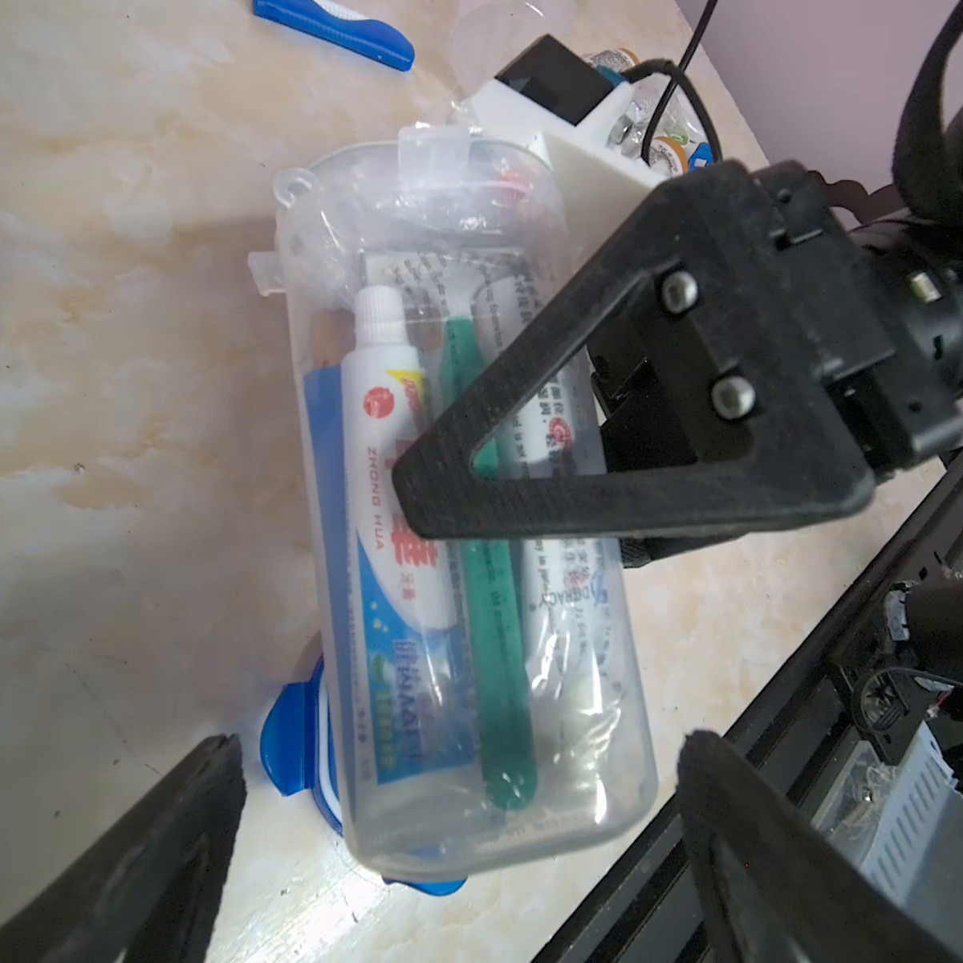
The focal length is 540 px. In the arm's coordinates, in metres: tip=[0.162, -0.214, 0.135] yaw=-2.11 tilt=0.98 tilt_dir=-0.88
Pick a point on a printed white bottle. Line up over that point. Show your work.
Printed white bottle: pixel (562, 584)
Where the gripper would land: (446, 764)
Error right in the picture ≈ 0.017 m
Error up in the picture ≈ 0.030 m
Picture right, in the arm's axes = (cos(yaw), sin(yaw)) = (cos(-2.11), sin(-2.11)) = (-0.513, -0.858)
Picture up, in the arm's axes = (-sin(yaw), cos(yaw)) = (0.858, -0.513)
Move = error right × picture right + error up × picture up = 0.017 × (-0.513, -0.858) + 0.030 × (0.858, -0.513) = (0.017, -0.030) m
Target = tip + move = (0.162, -0.214) + (0.017, -0.030) = (0.179, -0.244) m
Distance to move = √(0.017² + (-0.030)²) = 0.034 m
Already lined up (within 0.02 m)? 0.034 ≥ 0.02, so no
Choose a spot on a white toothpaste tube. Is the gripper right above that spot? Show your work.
White toothpaste tube: pixel (392, 519)
Where the gripper would land: (446, 764)
Error right in the picture ≈ -0.015 m
Error up in the picture ≈ 0.040 m
Picture right, in the arm's axes = (cos(yaw), sin(yaw)) = (cos(-2.11), sin(-2.11)) = (-0.513, -0.858)
Picture up, in the arm's axes = (-sin(yaw), cos(yaw)) = (0.858, -0.513)
Move = error right × picture right + error up × picture up = -0.015 × (-0.513, -0.858) + 0.040 × (0.858, -0.513) = (0.042, -0.008) m
Target = tip + move = (0.162, -0.214) + (0.042, -0.008) = (0.204, -0.222) m
Distance to move = √(0.042² + (-0.008)²) = 0.043 m
Lined up (within 0.02 m)? 0.043 ≥ 0.02, so no
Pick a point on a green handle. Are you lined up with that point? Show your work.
Green handle: pixel (499, 667)
Where the gripper would land: (446, 764)
Error right in the picture ≈ 0.008 m
Error up in the picture ≈ 0.016 m
Picture right, in the arm's axes = (cos(yaw), sin(yaw)) = (cos(-2.11), sin(-2.11)) = (-0.513, -0.858)
Picture up, in the arm's axes = (-sin(yaw), cos(yaw)) = (0.858, -0.513)
Move = error right × picture right + error up × picture up = 0.008 × (-0.513, -0.858) + 0.016 × (0.858, -0.513) = (0.010, -0.015) m
Target = tip + move = (0.162, -0.214) + (0.010, -0.015) = (0.172, -0.229) m
Distance to move = √(0.010² + (-0.015)²) = 0.018 m
Lined up (within 0.02 m)? 0.018 < 0.02, so yes
